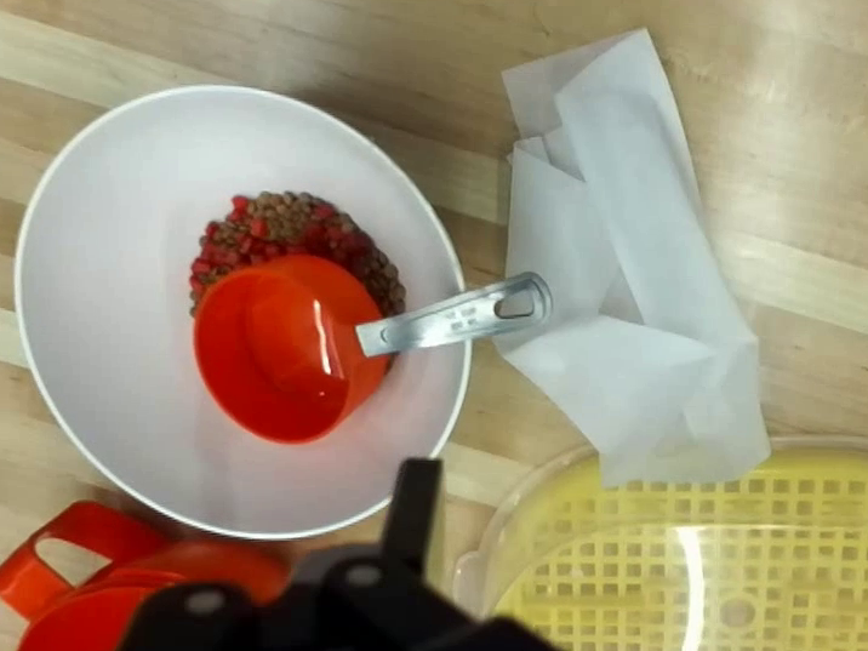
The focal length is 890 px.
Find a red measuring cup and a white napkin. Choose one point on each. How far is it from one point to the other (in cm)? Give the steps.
Red measuring cup: pixel (295, 335), depth ≈ 38.8 cm
White napkin: pixel (639, 359), depth ≈ 38.3 cm
Offset in the image plane ≈ 15.0 cm
Depth offset = 38.8 - 38.3 = 0.5 cm
Distance = √(offset in the image plane² + depth offset²) = √(15.0² + 0.5²) = 15.0 cm
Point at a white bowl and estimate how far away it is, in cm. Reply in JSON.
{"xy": [198, 144], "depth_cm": 34.6}
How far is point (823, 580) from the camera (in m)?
0.417
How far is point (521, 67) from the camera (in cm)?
36.2
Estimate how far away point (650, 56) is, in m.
0.350
